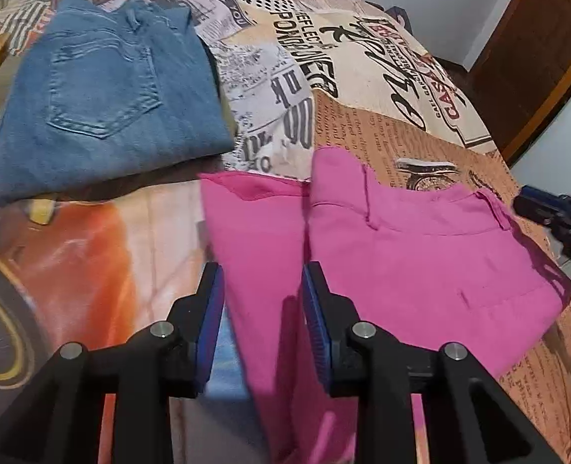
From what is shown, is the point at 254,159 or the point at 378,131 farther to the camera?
the point at 378,131

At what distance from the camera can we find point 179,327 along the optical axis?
0.082 meters

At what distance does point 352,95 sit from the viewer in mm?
316

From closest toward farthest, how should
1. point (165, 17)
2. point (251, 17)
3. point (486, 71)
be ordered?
point (165, 17) → point (251, 17) → point (486, 71)

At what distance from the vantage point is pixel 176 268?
0.652ft

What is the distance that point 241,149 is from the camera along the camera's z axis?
0.937 feet

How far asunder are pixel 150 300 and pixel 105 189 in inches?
4.21

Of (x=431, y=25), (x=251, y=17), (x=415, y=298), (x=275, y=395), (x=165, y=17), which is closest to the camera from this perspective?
(x=275, y=395)

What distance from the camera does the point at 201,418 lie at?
0.130m

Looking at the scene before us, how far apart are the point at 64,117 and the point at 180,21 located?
0.196 m

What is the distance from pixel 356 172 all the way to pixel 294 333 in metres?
0.105

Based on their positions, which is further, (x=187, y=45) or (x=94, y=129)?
(x=187, y=45)

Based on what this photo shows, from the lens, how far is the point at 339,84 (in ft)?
1.033

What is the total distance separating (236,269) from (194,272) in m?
0.057

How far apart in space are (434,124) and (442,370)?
0.401 m

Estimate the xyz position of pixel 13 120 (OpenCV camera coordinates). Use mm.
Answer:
(-234, -88, 173)

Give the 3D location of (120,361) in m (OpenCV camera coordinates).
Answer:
(-0.043, 0.036, 0.068)

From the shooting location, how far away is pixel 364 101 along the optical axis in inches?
12.59

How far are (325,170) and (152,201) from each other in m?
0.135

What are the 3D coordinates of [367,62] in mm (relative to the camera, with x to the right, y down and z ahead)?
(113, -220, 353)

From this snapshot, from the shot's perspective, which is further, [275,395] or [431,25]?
[431,25]

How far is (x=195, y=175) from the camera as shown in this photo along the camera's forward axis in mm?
253

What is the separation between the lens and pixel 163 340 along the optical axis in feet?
0.241
